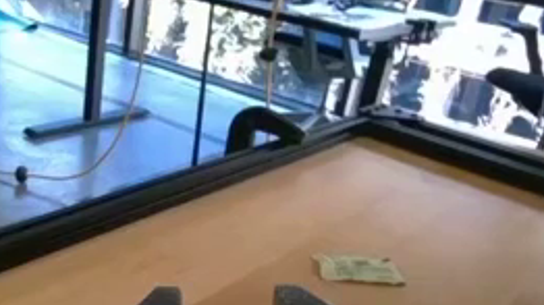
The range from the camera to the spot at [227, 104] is 355.8 centimetres.
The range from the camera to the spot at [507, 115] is 321.5 centimetres.
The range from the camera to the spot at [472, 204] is 68.6 centimetres.
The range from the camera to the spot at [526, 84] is 289.6 centimetres.
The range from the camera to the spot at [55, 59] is 408.7 centimetres.
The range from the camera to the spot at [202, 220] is 53.3 centimetres.
